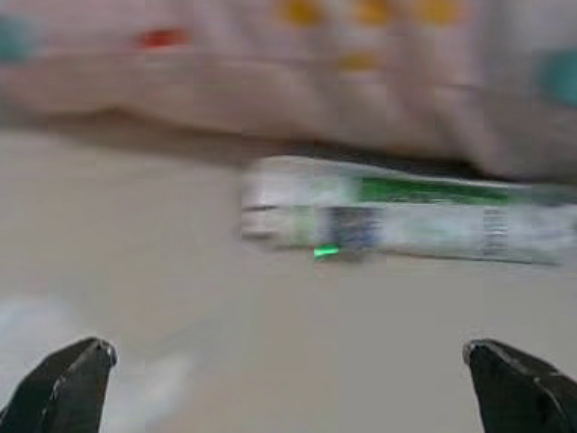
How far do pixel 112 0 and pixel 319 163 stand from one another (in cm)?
12.0

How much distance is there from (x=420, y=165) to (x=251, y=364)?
0.13 metres

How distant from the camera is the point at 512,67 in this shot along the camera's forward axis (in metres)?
0.25

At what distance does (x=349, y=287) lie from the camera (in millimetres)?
269

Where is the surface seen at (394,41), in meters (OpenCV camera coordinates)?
(0.042, -0.070, 0.255)

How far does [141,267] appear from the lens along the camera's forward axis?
267mm

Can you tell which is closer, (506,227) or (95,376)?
(95,376)

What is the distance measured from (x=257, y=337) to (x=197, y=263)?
44 mm

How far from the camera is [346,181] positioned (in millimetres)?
295

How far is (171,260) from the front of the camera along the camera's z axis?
27.0cm

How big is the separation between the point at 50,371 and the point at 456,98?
220 millimetres

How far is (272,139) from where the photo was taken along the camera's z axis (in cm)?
31.0

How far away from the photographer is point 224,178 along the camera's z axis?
0.970 feet

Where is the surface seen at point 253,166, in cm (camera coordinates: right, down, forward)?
(-1.8, -2.4, 30.0)

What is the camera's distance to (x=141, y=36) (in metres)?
0.28

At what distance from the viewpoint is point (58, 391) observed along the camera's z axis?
0.08 m

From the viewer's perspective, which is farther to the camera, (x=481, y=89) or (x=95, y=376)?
(x=481, y=89)

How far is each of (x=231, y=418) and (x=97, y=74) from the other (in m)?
0.17

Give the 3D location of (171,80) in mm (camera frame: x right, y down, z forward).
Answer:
(-55, -64, 291)

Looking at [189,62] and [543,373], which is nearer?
[543,373]

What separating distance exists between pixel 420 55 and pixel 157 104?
0.413 ft
